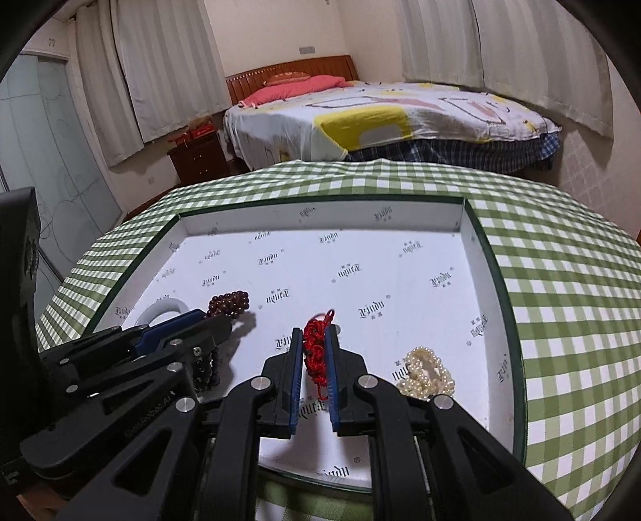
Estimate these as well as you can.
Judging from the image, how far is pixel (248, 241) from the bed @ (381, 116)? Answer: About 15.5 in.
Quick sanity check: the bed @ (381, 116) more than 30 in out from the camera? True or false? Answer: False.
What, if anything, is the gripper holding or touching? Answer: The gripper has a red, cord-like item between its fingertips.
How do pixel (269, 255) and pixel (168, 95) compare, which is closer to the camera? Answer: Pixel (269, 255).
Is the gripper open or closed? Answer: Nearly closed, with a small gap
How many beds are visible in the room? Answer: There is one bed visible in the room.
